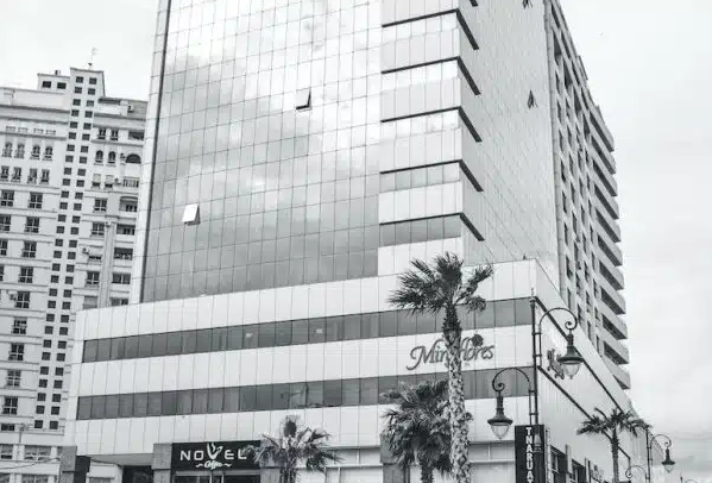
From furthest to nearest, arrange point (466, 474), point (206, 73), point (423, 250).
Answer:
point (206, 73) → point (423, 250) → point (466, 474)

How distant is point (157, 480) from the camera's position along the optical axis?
67985 mm

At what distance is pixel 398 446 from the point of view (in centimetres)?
4778

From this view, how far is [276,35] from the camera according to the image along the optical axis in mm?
76677

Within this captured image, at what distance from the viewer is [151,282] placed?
75647 millimetres

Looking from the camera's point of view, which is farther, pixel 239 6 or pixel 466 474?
pixel 239 6

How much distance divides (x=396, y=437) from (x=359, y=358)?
15.8m

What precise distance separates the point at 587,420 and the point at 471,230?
762 inches

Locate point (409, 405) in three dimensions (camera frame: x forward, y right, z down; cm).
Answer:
(4898, 269, 822)

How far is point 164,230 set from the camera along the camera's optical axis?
76.8 meters

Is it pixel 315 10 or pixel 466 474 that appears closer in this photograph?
pixel 466 474

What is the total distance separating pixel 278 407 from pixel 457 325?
27228 millimetres

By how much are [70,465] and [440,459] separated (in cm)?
3425

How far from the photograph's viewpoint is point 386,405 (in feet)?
202

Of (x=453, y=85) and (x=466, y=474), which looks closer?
(x=466, y=474)

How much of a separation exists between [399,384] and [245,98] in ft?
96.3

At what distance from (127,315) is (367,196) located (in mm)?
20355

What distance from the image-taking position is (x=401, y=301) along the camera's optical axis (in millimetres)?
42334

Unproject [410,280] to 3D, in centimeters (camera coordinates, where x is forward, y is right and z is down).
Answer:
(4221, 237, 168)

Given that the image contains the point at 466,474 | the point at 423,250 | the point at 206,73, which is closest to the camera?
the point at 466,474

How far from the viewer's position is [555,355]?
6452cm

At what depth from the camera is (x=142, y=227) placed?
255 feet

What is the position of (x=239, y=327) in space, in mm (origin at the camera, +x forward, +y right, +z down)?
(68501, -8195, 6063)
